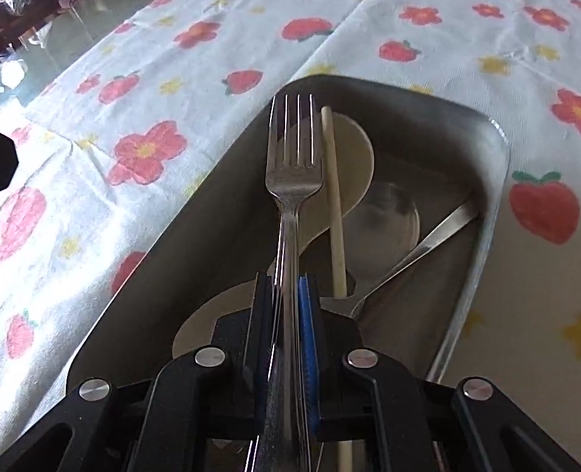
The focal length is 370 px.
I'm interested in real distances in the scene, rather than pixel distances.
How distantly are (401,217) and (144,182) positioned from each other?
17.5cm

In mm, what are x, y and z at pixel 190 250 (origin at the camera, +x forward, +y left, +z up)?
(168, 46, -7)

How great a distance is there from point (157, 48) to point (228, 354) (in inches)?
15.27

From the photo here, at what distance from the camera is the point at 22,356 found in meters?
0.188

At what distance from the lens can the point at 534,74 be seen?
23.9 centimetres

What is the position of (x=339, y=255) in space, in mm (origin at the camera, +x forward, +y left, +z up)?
(161, -21, -9)

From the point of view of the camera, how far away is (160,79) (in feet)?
1.046

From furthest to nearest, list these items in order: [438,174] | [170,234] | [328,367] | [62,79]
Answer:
[62,79], [438,174], [170,234], [328,367]

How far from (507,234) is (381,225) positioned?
0.074m

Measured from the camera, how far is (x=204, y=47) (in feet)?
1.109

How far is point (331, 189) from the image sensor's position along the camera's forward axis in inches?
6.81

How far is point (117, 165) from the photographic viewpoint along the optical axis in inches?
10.39

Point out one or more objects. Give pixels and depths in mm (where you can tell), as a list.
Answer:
- steel fork [291, 210]: 149 mm
- metal utensil tray [489, 210]

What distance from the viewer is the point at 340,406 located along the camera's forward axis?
7.4cm

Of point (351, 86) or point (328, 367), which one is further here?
point (351, 86)

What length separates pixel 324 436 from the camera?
0.235 ft

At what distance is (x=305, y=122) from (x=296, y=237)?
2.57 inches
